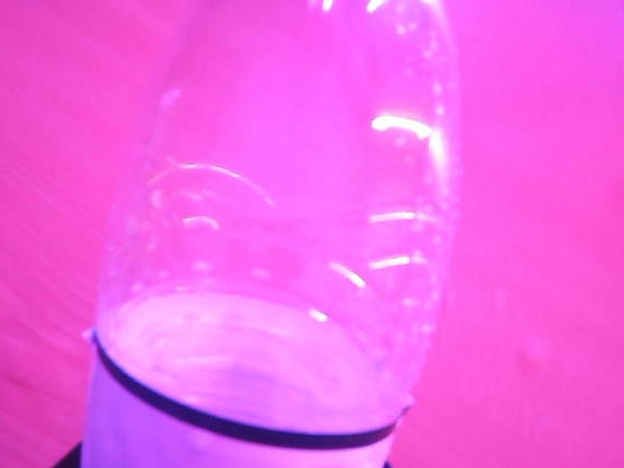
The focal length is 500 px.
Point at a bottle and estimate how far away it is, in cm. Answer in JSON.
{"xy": [283, 224], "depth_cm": 21.9}
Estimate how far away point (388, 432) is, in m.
0.199
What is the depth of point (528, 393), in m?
0.198
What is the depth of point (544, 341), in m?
0.199
